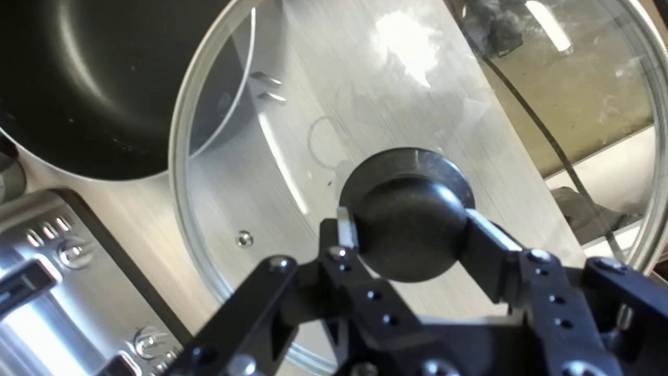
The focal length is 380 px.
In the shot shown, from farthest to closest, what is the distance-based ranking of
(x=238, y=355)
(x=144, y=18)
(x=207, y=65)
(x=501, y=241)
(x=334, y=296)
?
(x=144, y=18) → (x=207, y=65) → (x=501, y=241) → (x=334, y=296) → (x=238, y=355)

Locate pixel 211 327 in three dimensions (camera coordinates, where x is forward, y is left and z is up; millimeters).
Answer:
(93, 30, -34)

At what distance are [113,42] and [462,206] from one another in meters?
0.337

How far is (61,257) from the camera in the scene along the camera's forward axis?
375 mm

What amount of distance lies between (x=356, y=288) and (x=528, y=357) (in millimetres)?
42

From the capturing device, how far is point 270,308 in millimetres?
100

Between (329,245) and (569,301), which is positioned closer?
(569,301)

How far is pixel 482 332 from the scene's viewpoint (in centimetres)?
9.3

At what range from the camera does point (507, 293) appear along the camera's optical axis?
11.1cm

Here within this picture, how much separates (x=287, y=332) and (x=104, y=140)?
302 millimetres

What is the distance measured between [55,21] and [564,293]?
430 mm

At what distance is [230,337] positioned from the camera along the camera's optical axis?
3.53 inches

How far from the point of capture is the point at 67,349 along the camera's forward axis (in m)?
0.380

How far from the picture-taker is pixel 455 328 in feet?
0.309

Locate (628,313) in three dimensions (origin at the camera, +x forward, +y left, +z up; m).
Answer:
(0.104, -0.080, -0.033)

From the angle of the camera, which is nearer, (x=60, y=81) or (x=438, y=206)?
(x=438, y=206)

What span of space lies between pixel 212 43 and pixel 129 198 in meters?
0.257

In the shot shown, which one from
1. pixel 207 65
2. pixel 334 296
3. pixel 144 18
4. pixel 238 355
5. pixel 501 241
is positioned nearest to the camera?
pixel 238 355

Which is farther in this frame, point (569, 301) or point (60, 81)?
point (60, 81)

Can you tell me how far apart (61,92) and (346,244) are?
1.120 ft

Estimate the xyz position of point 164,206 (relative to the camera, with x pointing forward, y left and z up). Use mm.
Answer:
(384, 170, -16)

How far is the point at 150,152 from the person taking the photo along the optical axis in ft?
1.099

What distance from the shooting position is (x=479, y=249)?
143mm
